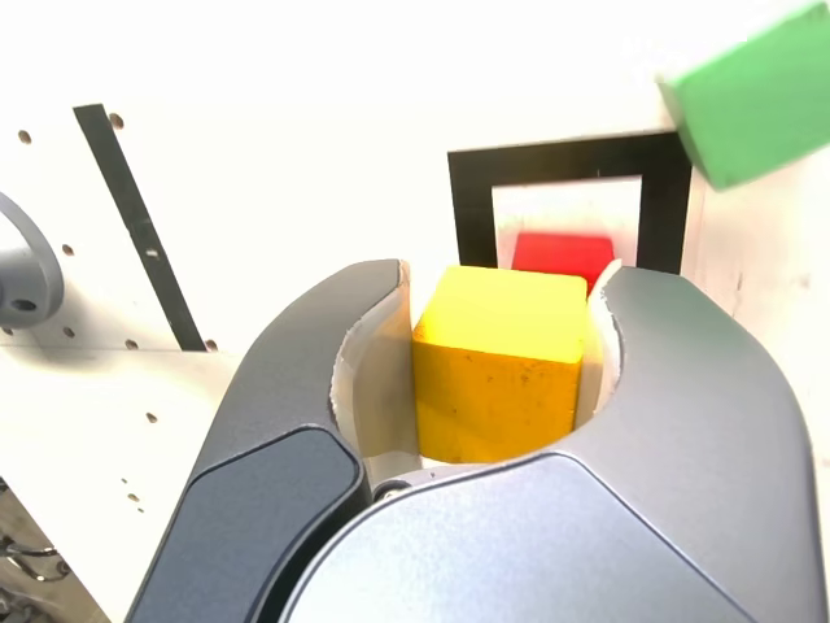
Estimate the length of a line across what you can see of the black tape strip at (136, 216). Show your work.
Actual size ≈ 14.8 cm
Edge pixels: (86, 105), (196, 349)
Size in pixels = sqrt((196 - 86)^2 + (349 - 105)^2) = 268 px
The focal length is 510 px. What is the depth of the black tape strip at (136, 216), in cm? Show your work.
Distance = focal length * actual size / size in pixels = 510 * 14.8 / 268 = 28.2 cm
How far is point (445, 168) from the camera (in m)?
0.224
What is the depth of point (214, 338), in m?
0.314
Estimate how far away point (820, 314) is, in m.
0.215
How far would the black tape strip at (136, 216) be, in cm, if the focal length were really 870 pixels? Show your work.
Distance = focal length * actual size / size in pixels = 870 * 14.8 / 268 = 48.0 cm
